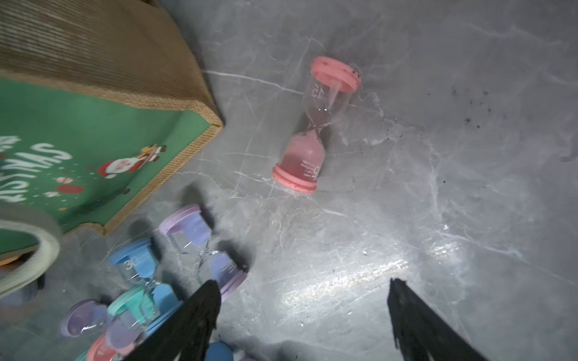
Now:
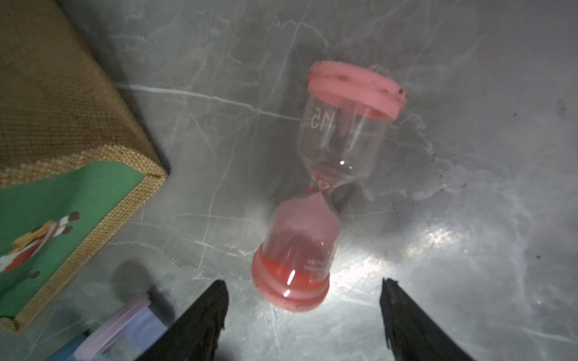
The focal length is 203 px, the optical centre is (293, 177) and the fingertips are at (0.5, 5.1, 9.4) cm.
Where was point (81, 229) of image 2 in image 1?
[164, 159]
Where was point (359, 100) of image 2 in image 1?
[334, 76]
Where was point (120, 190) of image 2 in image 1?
[193, 134]
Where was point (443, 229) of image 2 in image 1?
[388, 163]
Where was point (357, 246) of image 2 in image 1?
[337, 175]
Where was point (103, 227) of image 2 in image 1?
[177, 160]
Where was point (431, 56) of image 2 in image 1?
[383, 59]
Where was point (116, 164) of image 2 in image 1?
[196, 115]
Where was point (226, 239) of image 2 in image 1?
[255, 170]
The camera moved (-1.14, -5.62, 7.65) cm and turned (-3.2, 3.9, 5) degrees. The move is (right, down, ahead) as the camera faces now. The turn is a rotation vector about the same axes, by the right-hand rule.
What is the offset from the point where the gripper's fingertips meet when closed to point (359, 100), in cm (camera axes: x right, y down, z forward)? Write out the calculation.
Same point in image 1: (334, 76)
Lens distortion: small
With the camera's turn undone = (334, 76) rotated by (3.2, -3.9, -5) degrees = (311, 60)
Disparity in x = 311 - 359 = -48 px
Pixels from centre = 311 - 293 = 18 px
Depth = (focal length * move right - pixels from centre * move ahead) / disparity = (203 * (-1.14) - 18 * 7.65) / (-48) = (-231.42 - 137.7) / (-48) = -369.12 / (-48) = 7.7 cm
Right of the camera ≈ 2.5 cm
Down from the camera ≈ -2.7 cm
From the fingertips = (right, down, depth) - fingertips = (2.5, -2.7, 7.7) - (0.5, 5.1, 9.4) = (2.0, -7.8, -1.7) cm
Between the fingers? no
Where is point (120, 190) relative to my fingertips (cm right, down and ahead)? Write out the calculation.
Same point in image 1: (193, 134)
Lens distortion: small, but non-square pixels can throw off triangulation
Estimated depth ≈ 14.1 cm
Right of the camera = (x - centre x) * depth / focal length = (120 - 293) * 14.1 / 203 = -12.0 cm
Down from the camera = (y - centre y) * depth / focal length = (190 - 177) * 14.1 / 203 = 0.9 cm
From the fingertips = (right, down, depth) - fingertips = (-12.0, 0.9, 14.1) - (0.5, 5.1, 9.4) = (-12.5, -4.2, 4.7) cm
Between the fingers? no
